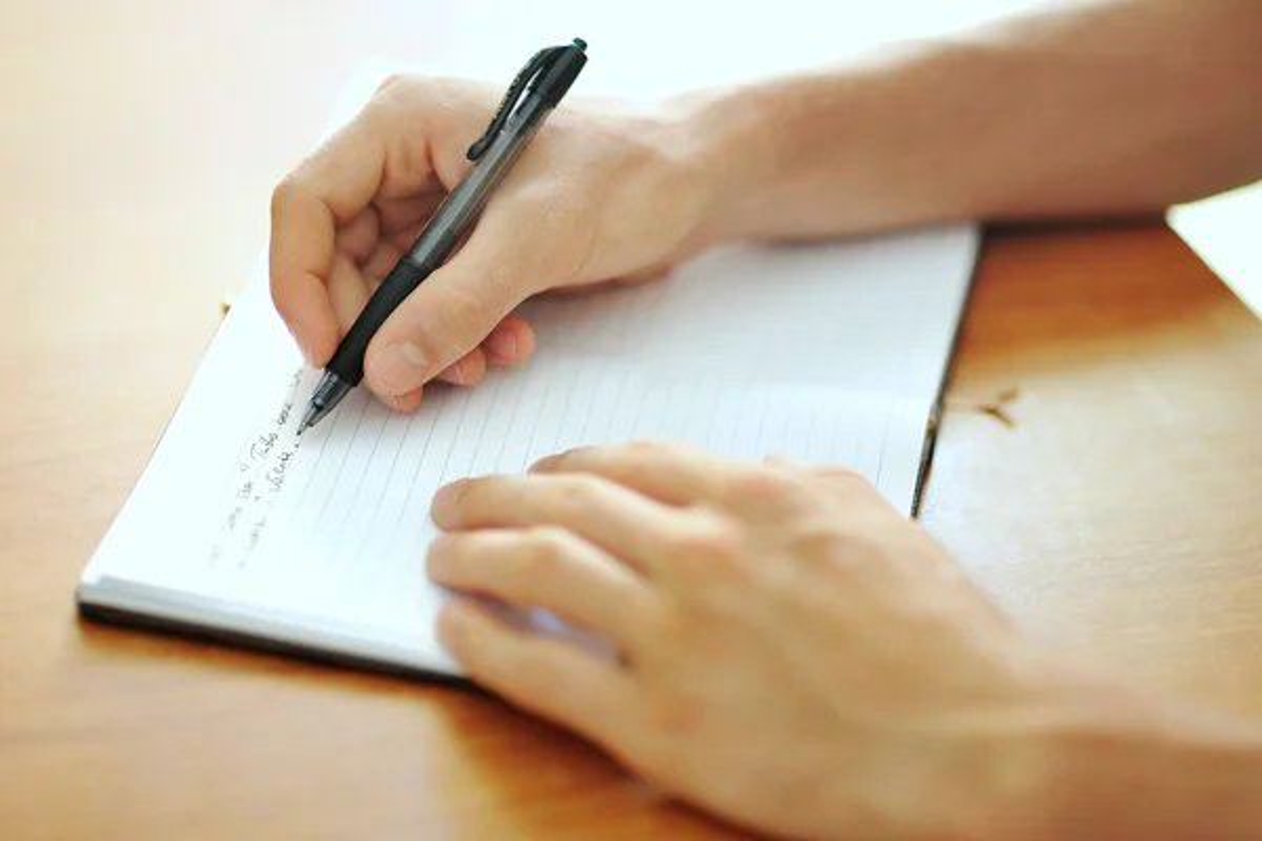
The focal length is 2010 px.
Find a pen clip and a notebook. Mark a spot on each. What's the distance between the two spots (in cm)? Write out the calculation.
Pen clip: pixel (516, 95), depth ≈ 57.0 cm
Notebook: pixel (581, 385), depth ≈ 56.0 cm
Difference across the image ≈ 8.4 cm
Depth difference = 57.0 − 56.0 = 1.0 cm
Straight-line distance = √(difference across the image² + depth difference²) = √(8.4² + 1.0²) = 8.5 cm
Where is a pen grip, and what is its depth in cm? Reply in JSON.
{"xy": [375, 318], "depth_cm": 54.3}
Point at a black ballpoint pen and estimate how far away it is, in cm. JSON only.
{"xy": [455, 211], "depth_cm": 55.8}
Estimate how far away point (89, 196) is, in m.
0.615
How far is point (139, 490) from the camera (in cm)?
51.8
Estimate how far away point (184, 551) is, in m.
0.500
